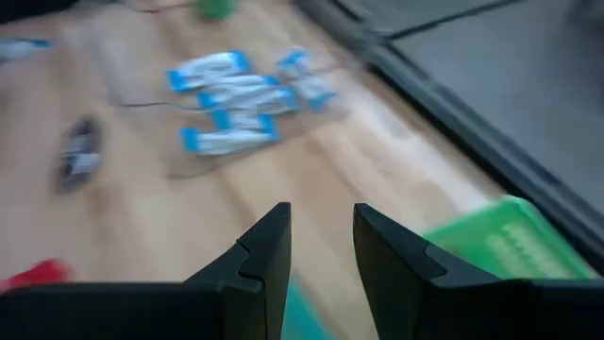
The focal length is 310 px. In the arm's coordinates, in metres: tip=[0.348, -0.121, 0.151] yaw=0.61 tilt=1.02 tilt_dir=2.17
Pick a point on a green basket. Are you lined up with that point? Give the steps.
Green basket: pixel (504, 239)
Spot straight below the gripper: (312, 318)
Gap right in the image ≈ 0.157 m
Gap up in the image ≈ 0.053 m
Image right, in the arm's axes = (cos(yaw), sin(yaw)) = (cos(0.61), sin(0.61)) = (0.820, 0.573)
Image up, in the arm's axes = (-sin(yaw), cos(yaw)) = (-0.573, 0.820)
Move = gap right · image right + gap up · image up = 0.157 · (0.820, 0.573) + 0.053 · (-0.573, 0.820) = (0.098, 0.133) m
Target = tip + move = (0.348, -0.121) + (0.098, 0.133) = (0.446, 0.012) m
Length of the move = √(0.098² + 0.133²) = 0.165 m
Lined up (within 0.02 m)? 0.165 ≥ 0.02, so no
